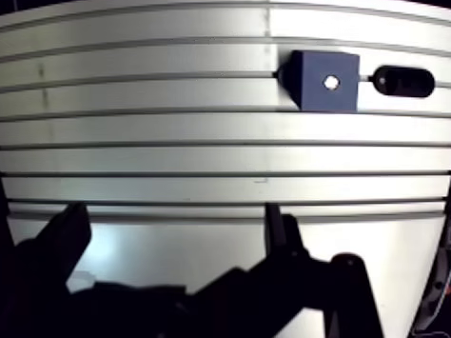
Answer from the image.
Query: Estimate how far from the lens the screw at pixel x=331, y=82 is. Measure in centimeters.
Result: 43.7 cm
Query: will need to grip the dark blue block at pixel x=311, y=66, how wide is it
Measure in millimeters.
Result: 74 mm
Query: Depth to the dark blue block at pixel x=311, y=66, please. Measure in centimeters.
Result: 42.9 cm
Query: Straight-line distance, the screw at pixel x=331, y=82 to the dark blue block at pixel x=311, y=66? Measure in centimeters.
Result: 3.3 cm
